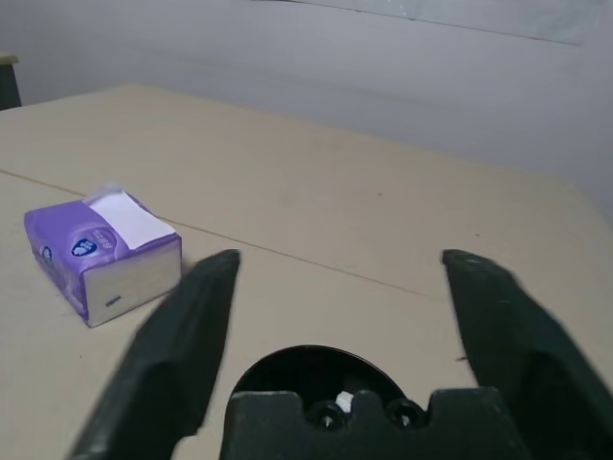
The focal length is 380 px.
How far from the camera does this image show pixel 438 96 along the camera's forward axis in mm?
1132

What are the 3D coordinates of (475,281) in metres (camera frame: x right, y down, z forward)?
(0.044, 0.013, 0.100)

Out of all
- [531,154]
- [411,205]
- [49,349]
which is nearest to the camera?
[49,349]

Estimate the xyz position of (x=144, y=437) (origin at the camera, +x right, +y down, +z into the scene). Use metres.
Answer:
(-0.029, 0.037, 0.068)

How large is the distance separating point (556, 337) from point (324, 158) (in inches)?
28.26

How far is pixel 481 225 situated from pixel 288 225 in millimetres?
317

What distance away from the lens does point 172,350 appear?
76mm

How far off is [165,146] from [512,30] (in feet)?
3.069

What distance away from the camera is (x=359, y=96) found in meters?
1.202

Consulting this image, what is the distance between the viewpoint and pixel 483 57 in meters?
1.055

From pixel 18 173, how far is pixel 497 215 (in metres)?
0.751

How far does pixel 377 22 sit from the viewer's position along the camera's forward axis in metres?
1.095

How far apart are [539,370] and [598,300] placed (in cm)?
51.7

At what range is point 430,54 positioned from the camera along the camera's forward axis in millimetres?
1089

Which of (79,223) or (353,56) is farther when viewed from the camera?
(353,56)

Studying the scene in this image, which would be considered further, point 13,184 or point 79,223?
point 13,184

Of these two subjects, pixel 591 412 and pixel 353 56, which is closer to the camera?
pixel 591 412

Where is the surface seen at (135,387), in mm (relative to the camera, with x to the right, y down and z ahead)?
(-31, 28, 68)

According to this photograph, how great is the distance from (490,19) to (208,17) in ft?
2.796

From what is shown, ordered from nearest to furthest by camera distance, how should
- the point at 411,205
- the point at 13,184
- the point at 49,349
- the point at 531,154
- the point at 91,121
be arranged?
the point at 49,349, the point at 13,184, the point at 411,205, the point at 91,121, the point at 531,154

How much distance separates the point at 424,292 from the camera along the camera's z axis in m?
0.439

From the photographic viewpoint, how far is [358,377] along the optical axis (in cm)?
19.1

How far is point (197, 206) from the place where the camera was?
1.749ft
